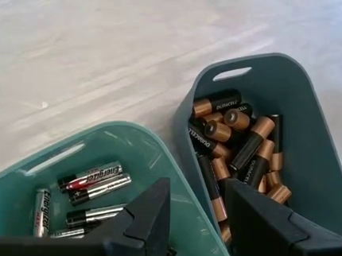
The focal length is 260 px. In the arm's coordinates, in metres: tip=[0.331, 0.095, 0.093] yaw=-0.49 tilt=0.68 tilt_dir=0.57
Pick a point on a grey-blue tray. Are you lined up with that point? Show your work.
Grey-blue tray: at (292, 126)
Going straight down, the gripper lands at: (136, 198)
Offset right in the picture ≈ 0.118 m
Offset up in the picture ≈ 0.056 m
Picture right, in the arm's axes = (cos(yaw), sin(yaw)) = (cos(-0.49), sin(-0.49)) = (0.882, -0.471)
Picture up, in the arm's axes = (-sin(yaw), cos(yaw)) = (0.471, 0.882)
Move = offset right × picture right + offset up × picture up = 0.118 × (0.882, -0.471) + 0.056 × (0.471, 0.882) = (0.130, -0.006) m
Target = tip + move = (0.331, 0.095) + (0.130, -0.006) = (0.461, 0.089) m
Distance to move = √(0.130² + (-0.006)²) = 0.130 m
Lined up (within 0.02 m)? 0.130 ≥ 0.02, so no
